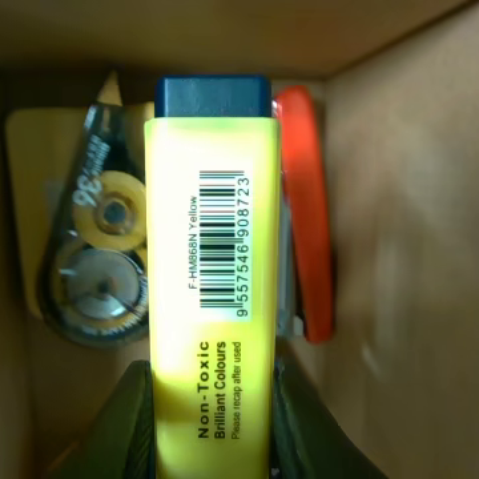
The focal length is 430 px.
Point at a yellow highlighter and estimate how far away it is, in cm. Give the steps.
Pixel: (212, 133)
Endpoints: (149, 278), (275, 276)
Size in the image = √((275 − 149)² + (278 − 276)²) = 126 px
Physical size ≈ 2.3 cm
Distance = focal length × physical size / size in the image = 430 × 2.3 / 126 = 7.8 cm
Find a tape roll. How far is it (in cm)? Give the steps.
Pixel: (108, 220)
Endpoints: (109, 170), (109, 249)
Size in the image = 249 − 170 = 79 px
Physical size ≈ 2.8 cm
Distance = focal length × physical size / size in the image = 430 × 2.8 / 79 = 15.2 cm
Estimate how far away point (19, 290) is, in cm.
17.2
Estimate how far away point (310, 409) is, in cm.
7.0
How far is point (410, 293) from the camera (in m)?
0.131
